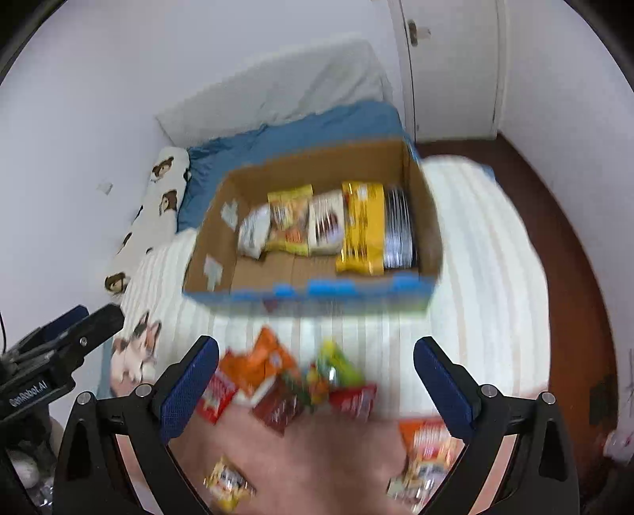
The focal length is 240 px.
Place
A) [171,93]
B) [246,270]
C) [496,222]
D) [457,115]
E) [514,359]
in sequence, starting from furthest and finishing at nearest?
[457,115]
[171,93]
[246,270]
[496,222]
[514,359]

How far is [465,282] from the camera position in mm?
307

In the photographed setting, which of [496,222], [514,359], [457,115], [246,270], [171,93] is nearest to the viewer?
[514,359]

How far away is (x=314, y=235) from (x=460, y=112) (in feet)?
6.50

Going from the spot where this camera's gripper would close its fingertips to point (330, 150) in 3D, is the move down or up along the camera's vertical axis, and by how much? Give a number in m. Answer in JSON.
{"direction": "up", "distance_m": 0.233}

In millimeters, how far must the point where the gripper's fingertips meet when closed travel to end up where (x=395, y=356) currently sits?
217

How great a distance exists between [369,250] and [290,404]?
251mm

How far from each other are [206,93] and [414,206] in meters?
1.65

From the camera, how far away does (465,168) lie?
41.1 centimetres

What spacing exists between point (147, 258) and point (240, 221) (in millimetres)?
316

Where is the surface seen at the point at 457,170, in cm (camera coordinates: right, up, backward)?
(28.9, 20.2, -41.0)

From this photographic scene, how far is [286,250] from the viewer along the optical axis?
0.42 meters

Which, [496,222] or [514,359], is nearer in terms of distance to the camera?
[514,359]

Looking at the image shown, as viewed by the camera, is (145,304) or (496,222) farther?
(145,304)

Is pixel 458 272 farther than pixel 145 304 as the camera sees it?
No

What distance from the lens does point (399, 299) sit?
26.0cm

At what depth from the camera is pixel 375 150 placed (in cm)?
35.8

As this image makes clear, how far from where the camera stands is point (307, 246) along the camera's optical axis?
0.40m

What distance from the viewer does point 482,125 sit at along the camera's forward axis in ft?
4.89

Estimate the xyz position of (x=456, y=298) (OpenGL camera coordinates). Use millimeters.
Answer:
(198, -41, -304)

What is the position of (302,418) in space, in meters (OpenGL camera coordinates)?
(-0.020, -0.214, -0.303)

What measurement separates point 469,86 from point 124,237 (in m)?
2.57

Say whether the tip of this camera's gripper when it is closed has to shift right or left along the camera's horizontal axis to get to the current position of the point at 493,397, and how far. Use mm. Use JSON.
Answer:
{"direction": "right", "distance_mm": 58}

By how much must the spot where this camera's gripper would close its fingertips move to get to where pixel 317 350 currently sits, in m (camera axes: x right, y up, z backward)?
(0.002, -0.081, -0.211)

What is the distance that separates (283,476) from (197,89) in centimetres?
194.1

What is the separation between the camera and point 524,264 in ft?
0.91

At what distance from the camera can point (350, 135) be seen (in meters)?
1.13
